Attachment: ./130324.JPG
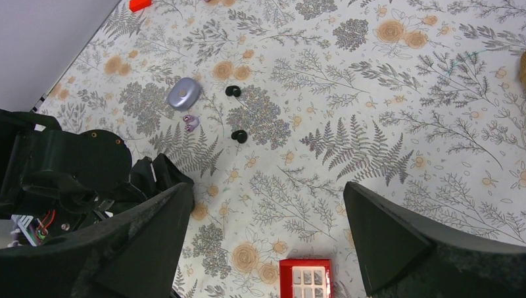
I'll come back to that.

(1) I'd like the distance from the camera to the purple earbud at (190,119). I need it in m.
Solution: It's about 0.508 m away.
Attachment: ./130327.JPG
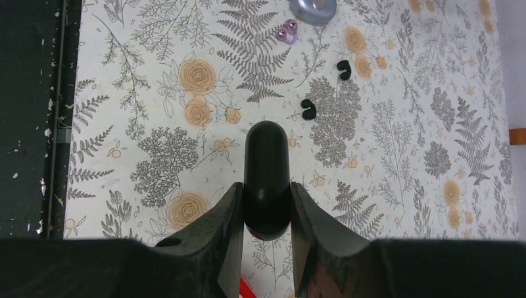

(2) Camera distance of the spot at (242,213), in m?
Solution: I'd estimate 0.135 m.
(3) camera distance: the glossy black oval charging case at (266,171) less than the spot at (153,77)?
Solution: Yes.
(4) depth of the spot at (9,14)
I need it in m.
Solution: The camera is 0.258 m from the spot at (9,14).
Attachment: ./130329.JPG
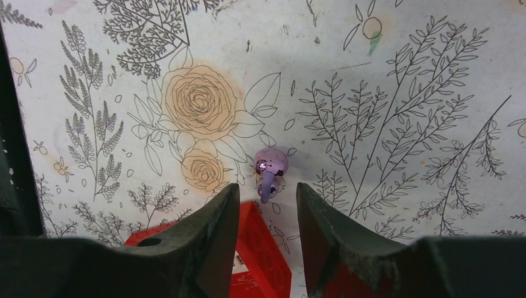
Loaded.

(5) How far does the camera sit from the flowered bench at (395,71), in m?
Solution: The flowered bench at (395,71) sits about 0.127 m away.
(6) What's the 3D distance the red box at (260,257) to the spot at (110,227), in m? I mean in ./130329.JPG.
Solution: 0.117 m or so.
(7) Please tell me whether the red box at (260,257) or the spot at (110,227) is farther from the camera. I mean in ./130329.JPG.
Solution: Looks like the spot at (110,227).
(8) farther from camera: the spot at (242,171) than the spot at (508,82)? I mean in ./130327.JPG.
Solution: No.
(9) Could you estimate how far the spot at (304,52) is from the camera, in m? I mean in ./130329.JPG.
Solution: I'd say 0.129 m.
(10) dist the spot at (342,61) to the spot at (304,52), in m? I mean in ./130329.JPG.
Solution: About 0.018 m.
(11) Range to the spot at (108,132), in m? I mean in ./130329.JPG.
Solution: Roughly 0.167 m from the viewpoint.
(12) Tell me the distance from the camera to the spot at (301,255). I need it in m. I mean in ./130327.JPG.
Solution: Close to 0.085 m.
